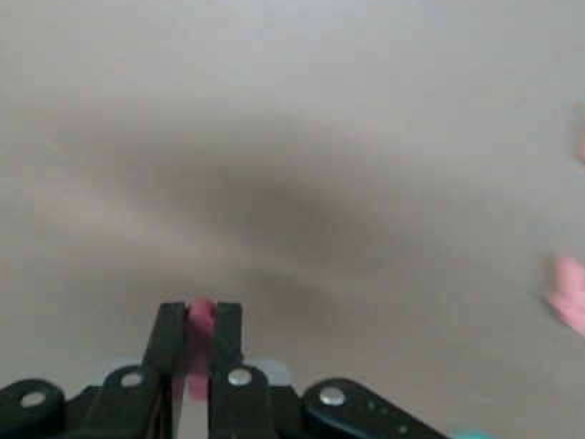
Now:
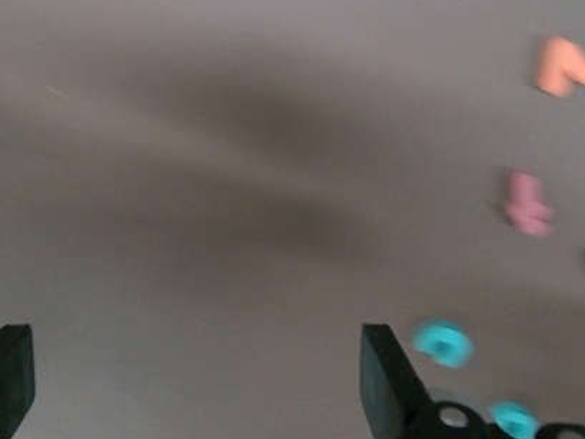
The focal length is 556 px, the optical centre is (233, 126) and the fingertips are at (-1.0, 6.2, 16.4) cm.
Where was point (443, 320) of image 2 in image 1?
[478, 430]
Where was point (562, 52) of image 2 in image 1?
out of view
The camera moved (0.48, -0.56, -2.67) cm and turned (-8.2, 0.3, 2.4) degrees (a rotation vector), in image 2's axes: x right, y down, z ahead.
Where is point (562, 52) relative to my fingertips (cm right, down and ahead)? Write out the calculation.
Same point in image 1: out of view, so can't triangulate
Estimated depth ≈ 25.3 cm
Right of the camera ≈ 15.2 cm
Down from the camera ≈ -3.4 cm
From the fingertips = (right, down, depth) - fingertips = (15.2, -3.4, 25.3) - (-1.0, 6.2, 16.4) = (16.2, -9.6, 8.9) cm
Between the fingers? no
